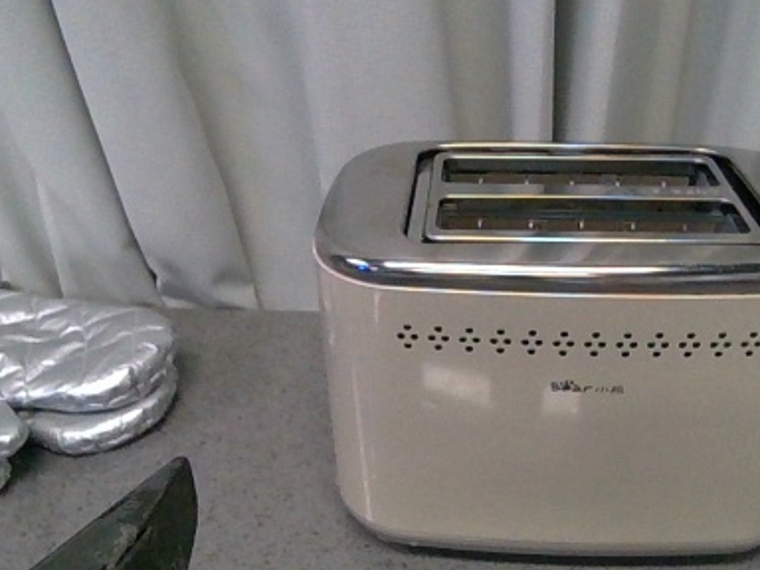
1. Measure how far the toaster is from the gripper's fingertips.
0.243 m.
